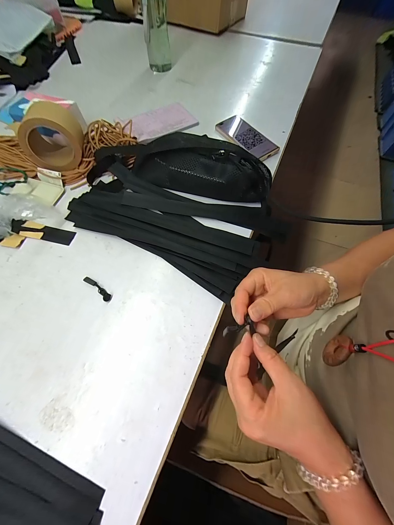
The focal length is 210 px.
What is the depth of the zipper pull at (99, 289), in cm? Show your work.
Edge pixels: (85, 276), (110, 300)
Physical span: about 5.8 cm
Span in the image = sqrt((110 - 85)^2 + (300 - 276)^2) = 35 px
Distance = focal length * physical span / span in the image = 210 * 5.8 / 35 = 34.8 cm
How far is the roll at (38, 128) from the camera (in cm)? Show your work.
Edge pixels: (50, 101), (50, 170)
Physical span: about 14.3 cm
Span in the image = 170 - 101 = 69 px
Distance = focal length * physical span / span in the image = 210 * 14.3 / 69 = 43.5 cm
